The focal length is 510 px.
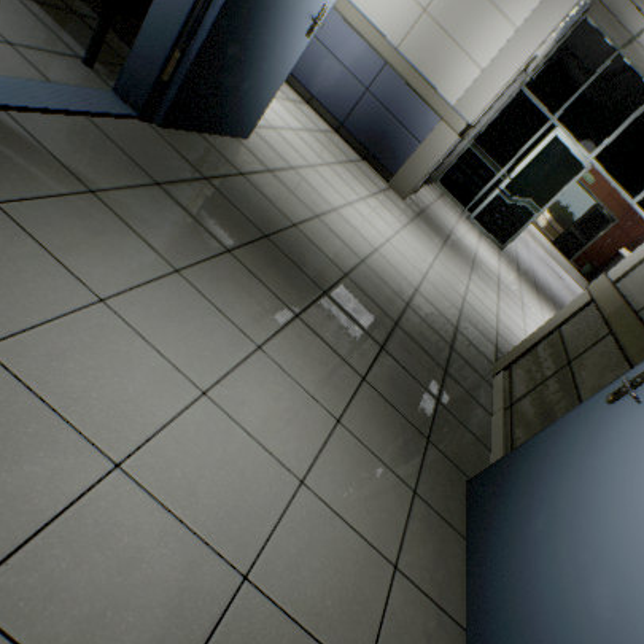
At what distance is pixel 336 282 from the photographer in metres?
3.50

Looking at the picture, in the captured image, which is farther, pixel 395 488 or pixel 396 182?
pixel 396 182

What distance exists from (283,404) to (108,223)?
3.55 ft

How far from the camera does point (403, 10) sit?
6.39 m

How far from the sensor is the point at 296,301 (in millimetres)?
2920

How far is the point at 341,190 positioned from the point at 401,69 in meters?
2.26

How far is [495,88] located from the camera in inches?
247

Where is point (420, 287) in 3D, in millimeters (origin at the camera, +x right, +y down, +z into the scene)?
(904, -292, 4736)

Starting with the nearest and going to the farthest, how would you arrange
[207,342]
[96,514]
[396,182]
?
[96,514] < [207,342] < [396,182]

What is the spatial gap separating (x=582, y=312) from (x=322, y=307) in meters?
2.18

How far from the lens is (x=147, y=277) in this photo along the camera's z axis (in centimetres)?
218

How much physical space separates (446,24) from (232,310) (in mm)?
5391

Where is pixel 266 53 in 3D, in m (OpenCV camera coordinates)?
(-0.36, -1.70, 3.58)

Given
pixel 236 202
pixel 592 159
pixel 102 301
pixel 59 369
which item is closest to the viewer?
pixel 59 369

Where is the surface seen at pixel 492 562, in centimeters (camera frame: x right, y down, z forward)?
(71, 101, 200)

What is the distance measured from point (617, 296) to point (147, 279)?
3042 millimetres

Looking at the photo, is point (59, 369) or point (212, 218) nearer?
point (59, 369)

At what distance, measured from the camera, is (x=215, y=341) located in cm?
217

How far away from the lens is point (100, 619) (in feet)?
3.67

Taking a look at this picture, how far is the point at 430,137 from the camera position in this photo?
665cm

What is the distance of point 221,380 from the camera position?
2.01 m

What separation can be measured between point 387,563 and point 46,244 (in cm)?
175

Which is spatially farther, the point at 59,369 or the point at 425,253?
the point at 425,253
